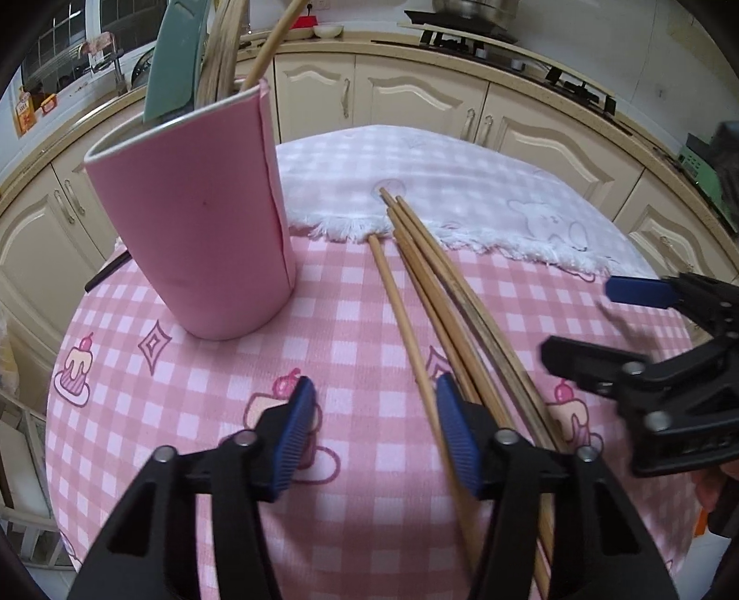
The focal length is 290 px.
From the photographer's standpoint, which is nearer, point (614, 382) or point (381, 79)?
point (614, 382)

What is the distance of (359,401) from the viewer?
0.404ft

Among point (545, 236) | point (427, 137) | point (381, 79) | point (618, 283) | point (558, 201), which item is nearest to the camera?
point (618, 283)

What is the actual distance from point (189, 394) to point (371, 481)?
9.6 centimetres

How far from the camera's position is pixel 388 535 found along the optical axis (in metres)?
0.088

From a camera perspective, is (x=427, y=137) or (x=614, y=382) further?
(x=427, y=137)

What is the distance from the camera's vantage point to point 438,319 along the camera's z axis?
147 mm

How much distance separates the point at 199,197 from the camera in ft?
0.253

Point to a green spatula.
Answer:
(175,59)

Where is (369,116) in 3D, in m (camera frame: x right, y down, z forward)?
(-0.002, -0.567, 0.757)

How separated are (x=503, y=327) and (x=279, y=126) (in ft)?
4.052

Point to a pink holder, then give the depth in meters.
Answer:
(199, 231), 0.086 meters

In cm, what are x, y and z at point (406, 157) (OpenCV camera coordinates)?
(3.5, -13.7, 25.1)

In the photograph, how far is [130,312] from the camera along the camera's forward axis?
0.140 meters

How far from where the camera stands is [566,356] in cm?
9.9

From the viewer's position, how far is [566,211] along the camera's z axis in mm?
228

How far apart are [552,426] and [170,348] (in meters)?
0.207

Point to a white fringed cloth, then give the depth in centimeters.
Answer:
(465, 198), 21.6 centimeters

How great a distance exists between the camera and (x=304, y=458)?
0.349 ft

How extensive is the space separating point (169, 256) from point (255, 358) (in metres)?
0.066
